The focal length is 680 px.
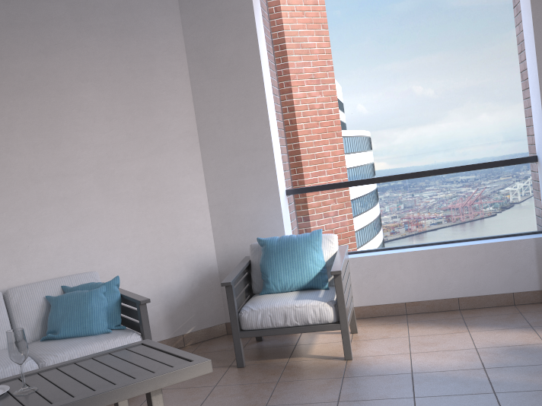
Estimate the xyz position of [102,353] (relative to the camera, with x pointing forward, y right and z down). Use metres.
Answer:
(3.45, -0.88, 0.78)

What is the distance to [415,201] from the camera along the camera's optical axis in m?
5.51

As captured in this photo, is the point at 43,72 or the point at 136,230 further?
the point at 136,230

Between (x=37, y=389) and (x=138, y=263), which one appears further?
(x=138, y=263)

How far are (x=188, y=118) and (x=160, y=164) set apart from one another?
0.45 meters

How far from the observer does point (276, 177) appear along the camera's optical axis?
533 cm

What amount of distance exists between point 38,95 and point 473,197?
11.1ft

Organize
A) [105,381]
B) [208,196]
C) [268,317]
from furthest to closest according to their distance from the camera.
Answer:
1. [208,196]
2. [268,317]
3. [105,381]

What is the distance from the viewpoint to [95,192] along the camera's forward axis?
4.91 metres

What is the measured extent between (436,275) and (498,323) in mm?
671

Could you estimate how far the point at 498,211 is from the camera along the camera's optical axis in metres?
5.40

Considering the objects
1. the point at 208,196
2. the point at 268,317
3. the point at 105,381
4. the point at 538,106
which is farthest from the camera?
the point at 208,196

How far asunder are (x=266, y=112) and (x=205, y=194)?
0.82m

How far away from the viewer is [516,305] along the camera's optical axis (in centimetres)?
524

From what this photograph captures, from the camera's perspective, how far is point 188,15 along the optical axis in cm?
535

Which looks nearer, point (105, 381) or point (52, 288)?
point (105, 381)

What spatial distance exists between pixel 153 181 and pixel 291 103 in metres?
3.16

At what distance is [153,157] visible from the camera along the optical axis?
17.0 ft

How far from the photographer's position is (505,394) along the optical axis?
3456 millimetres

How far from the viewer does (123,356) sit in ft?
11.0

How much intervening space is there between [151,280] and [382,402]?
2225 millimetres

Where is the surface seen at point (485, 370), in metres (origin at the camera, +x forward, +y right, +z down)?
(3.85, 1.20, 0.95)

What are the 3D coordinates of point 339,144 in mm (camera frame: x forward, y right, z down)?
(8313, 822, -705)
